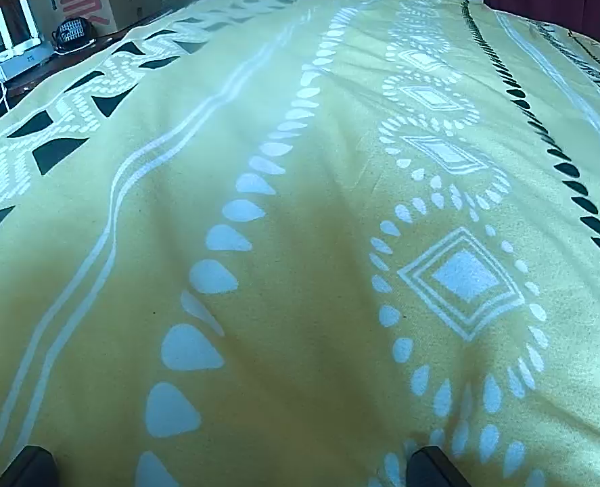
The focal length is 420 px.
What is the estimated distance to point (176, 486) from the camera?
0.308 ft

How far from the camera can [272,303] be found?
142 mm

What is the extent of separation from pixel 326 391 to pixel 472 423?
0.048 m

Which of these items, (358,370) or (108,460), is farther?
(358,370)

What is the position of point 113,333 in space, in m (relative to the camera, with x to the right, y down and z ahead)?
(-0.062, 0.029, 0.126)

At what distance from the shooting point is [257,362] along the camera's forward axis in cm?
12.4

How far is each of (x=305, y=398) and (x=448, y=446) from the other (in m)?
0.047

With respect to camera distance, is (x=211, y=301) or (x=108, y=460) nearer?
(x=108, y=460)

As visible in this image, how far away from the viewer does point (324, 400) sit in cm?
11.7

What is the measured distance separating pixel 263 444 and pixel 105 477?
4.7 cm

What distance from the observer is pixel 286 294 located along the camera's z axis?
5.71 inches

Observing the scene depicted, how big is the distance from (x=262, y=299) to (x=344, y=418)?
0.164 ft

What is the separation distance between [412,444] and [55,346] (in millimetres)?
120

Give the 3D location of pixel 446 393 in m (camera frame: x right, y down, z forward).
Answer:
(0.048, 0.045, 0.121)

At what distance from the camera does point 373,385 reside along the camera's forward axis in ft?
0.400

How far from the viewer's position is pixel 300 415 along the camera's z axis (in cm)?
11.3

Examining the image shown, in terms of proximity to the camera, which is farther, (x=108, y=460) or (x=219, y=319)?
(x=219, y=319)

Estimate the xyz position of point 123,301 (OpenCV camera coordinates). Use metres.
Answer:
(-0.062, 0.019, 0.136)

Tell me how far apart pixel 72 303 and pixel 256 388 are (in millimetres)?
74

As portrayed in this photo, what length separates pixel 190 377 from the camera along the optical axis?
0.118 meters

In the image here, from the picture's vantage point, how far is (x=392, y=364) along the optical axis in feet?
0.419
